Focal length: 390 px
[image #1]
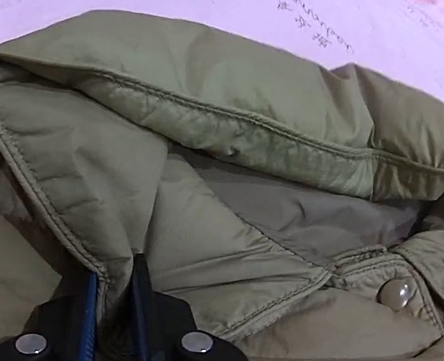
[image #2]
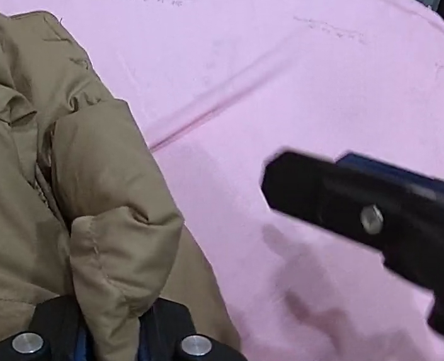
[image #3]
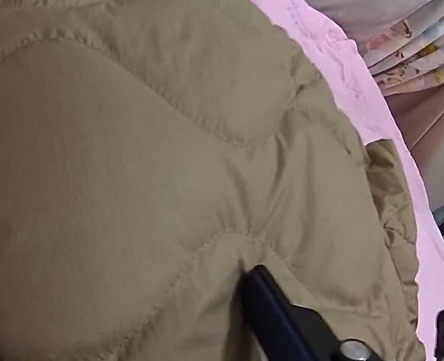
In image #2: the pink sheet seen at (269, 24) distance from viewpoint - 39.9 centimeters
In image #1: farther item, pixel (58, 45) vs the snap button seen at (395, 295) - the snap button seen at (395, 295)
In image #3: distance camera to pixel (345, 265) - 15.3 centimeters
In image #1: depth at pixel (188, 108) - 12.4 centimeters
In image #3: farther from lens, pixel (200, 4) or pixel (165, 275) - pixel (200, 4)
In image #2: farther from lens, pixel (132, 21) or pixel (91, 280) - pixel (132, 21)
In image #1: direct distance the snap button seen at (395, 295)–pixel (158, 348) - 11.1 centimeters
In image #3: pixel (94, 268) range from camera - 8.7 centimeters
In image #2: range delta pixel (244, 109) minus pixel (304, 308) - 8.5 centimeters
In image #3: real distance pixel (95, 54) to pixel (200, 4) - 5.8 centimeters
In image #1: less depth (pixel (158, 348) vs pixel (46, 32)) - pixel (158, 348)
